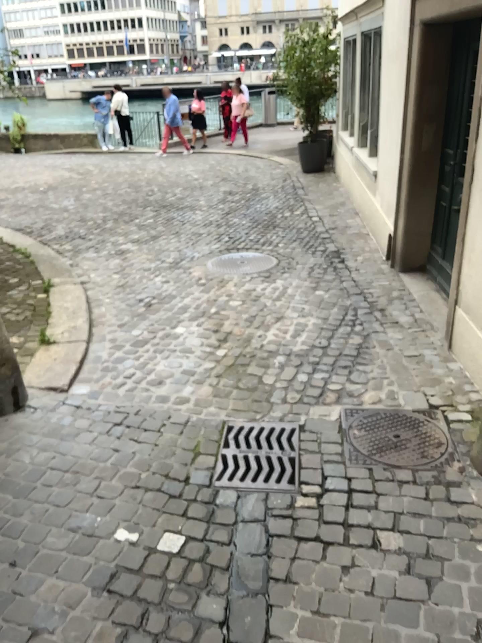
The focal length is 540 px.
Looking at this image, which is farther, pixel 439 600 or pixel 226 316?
pixel 226 316

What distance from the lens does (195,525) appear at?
2.13 metres

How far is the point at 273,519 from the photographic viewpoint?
85.0 inches

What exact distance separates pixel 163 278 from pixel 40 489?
2.66 meters

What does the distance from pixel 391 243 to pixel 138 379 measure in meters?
2.73

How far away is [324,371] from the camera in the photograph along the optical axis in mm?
3312

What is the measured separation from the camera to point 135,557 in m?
1.96

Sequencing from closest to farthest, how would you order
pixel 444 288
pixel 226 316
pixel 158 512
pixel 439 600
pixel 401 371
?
pixel 439 600
pixel 158 512
pixel 401 371
pixel 226 316
pixel 444 288

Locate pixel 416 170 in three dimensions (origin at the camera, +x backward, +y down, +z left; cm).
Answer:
(-441, -117, -144)

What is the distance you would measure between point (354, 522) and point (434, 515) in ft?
1.05

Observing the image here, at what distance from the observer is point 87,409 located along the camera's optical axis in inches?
116

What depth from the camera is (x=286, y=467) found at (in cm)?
248

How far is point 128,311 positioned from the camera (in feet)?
13.7

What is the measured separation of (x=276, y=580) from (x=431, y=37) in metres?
3.87

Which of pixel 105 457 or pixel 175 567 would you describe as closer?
pixel 175 567

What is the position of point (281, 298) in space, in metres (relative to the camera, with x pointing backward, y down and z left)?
(-4.31, -0.12, -0.33)

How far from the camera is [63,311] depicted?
4.10 m

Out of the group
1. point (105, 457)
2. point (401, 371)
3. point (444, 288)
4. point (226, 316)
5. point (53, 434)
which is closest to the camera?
point (105, 457)

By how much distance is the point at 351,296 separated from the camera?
434 centimetres

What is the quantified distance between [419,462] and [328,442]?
1.40 feet

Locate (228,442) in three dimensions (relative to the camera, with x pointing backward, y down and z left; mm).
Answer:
(-2684, 633, 57)

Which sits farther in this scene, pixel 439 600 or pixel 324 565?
pixel 324 565

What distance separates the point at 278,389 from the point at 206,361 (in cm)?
55
